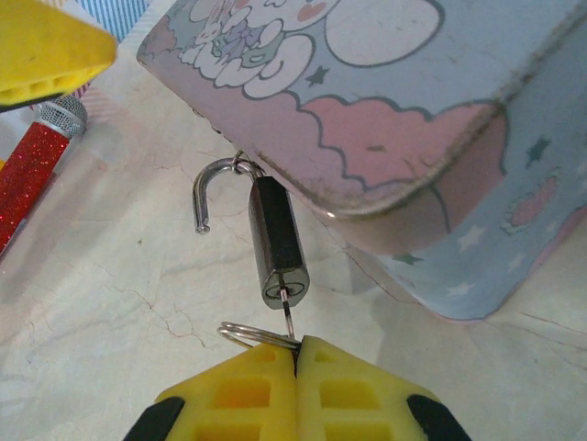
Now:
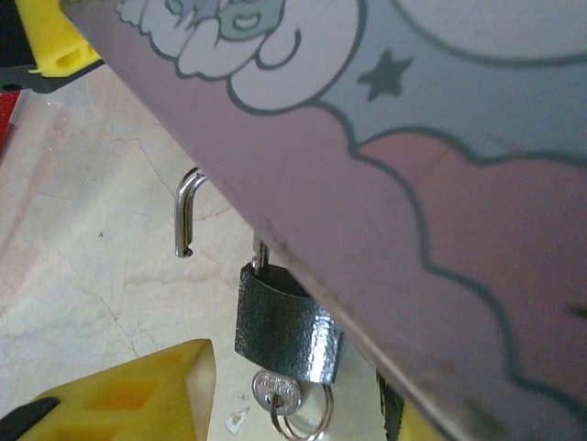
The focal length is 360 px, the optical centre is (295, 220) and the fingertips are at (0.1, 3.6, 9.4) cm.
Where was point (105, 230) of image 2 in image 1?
[143, 237]
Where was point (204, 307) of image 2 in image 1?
[239, 280]
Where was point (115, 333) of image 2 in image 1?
[149, 318]
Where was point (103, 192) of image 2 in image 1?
[143, 209]
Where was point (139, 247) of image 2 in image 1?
[178, 245]
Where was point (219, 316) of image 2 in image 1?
[253, 285]
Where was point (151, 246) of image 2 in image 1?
[189, 242]
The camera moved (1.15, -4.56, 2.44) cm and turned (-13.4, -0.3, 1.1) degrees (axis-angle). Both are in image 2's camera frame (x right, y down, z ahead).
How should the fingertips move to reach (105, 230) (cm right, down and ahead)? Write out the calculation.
Match in image 1: (143, 237)
Lens distortion: small
With the camera's turn undone = (143, 237) rotated by (13.4, 0.3, -1.1) degrees = (142, 155)
Shift in y = 155 - 230 = -75 px
Pixels from centre = 155 - 220 = -65 px
Depth = (focal length × move down - pixels from centre × move ahead) / shift = (360 × (-4.56) - (-65) × 2.44) / (-75) = (-1641.6 - (-158.6)) / (-75) = -1483 / (-75) = 19.8 cm
Right of the camera = (x - centre x) × depth / focal length = (105 - 295) × 19.8 / 360 = -10.4 cm
Down from the camera = (y - centre y) × depth / focal length = (230 - 220) × 19.8 / 360 = 0.6 cm
From the fingertips = (right, down, depth) - fingertips = (-10.4, 0.6, 19.8) - (0.1, 3.6, 9.4) = (-10.5, -3.0, 10.4) cm
Between the fingers? no
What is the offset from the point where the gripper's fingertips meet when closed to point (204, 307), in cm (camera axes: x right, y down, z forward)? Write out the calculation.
Match in image 1: (239, 280)
Lens distortion: small
With the camera's turn undone = (239, 280) rotated by (13.4, 0.3, -1.1) degrees = (242, 196)
Shift in y = 196 - 307 = -111 px
Pixels from centre = 196 - 220 = -24 px
Depth = (focal length × move down - pixels from centre × move ahead) / shift = (360 × (-4.56) - (-24) × 2.44) / (-111) = (-1641.6 - (-58.56)) / (-111) = -1583.04 / (-111) = 14.3 cm
Right of the camera = (x - centre x) × depth / focal length = (204 - 295) × 14.3 / 360 = -3.6 cm
Down from the camera = (y - centre y) × depth / focal length = (307 - 220) × 14.3 / 360 = 3.5 cm
From the fingertips = (right, down, depth) - fingertips = (-3.6, 3.5, 14.3) - (0.1, 3.6, 9.4) = (-3.7, -0.1, 4.9) cm
Between the fingers? no
